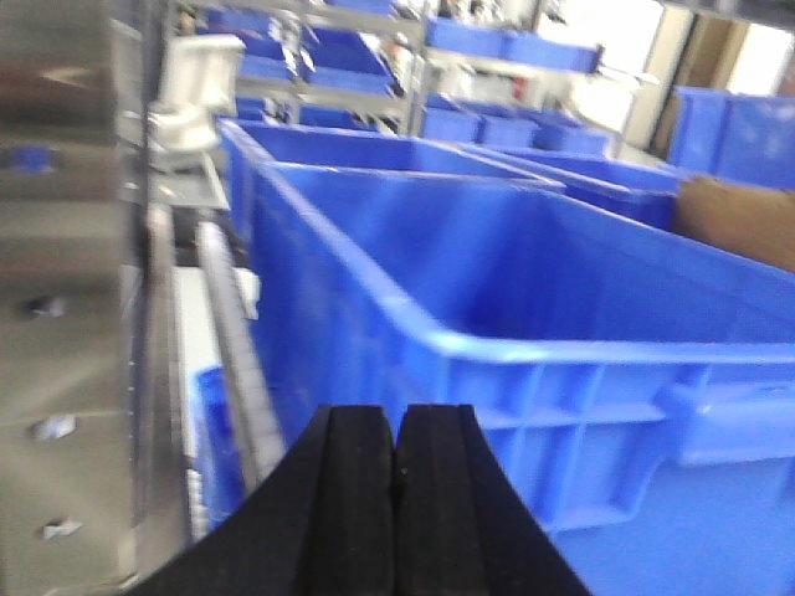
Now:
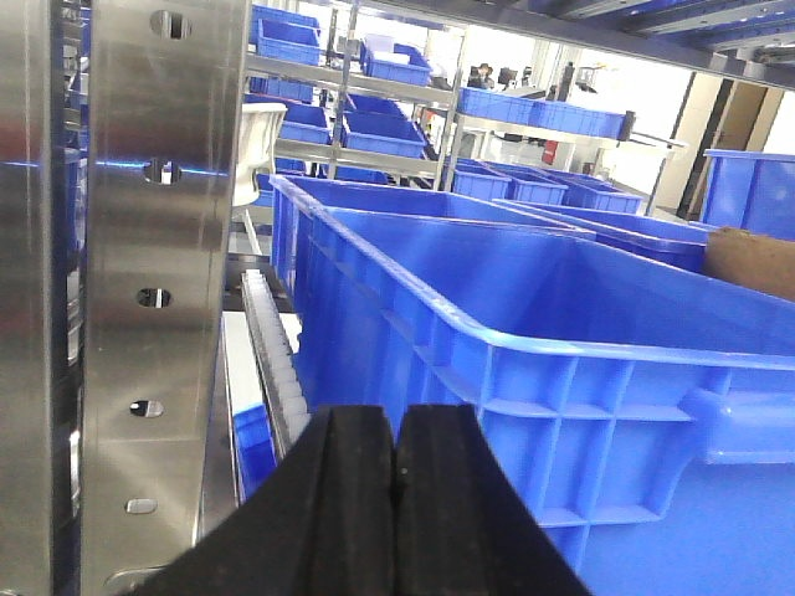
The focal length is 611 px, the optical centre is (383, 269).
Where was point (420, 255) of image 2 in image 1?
[381, 211]
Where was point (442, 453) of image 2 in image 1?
on the gripper
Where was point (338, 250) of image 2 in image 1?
[289, 216]
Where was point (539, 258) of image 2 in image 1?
[506, 212]
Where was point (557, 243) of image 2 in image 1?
[525, 198]
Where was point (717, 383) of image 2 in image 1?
[694, 376]
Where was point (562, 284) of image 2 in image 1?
[529, 239]
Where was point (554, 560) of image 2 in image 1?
on the gripper
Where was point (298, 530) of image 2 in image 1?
on the gripper
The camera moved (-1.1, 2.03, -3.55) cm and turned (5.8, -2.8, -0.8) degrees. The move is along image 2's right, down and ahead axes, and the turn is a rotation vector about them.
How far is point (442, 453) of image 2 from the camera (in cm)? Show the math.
Match in image 1: it moves with the camera, so can't triangulate
Estimated depth ≈ 9.5 cm
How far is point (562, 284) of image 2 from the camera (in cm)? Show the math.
Match in image 1: (529, 239)
Lens distortion: small
With the camera's turn undone = (529, 239) rotated by (-5.8, 2.8, 0.8) degrees = (561, 303)
Disparity in y = 303 − 284 = 19 px
Pixels from centre = 303 − 269 = 34 px
Depth = (focal length × move down − pixels from centre × move ahead) ÷ disparity = (611 × 2.03 − 34 × (-3.55)) ÷ 19 = (1240.33 − (-120.7)) ÷ 19 = 1361.03 ÷ 19 = 71.6 cm
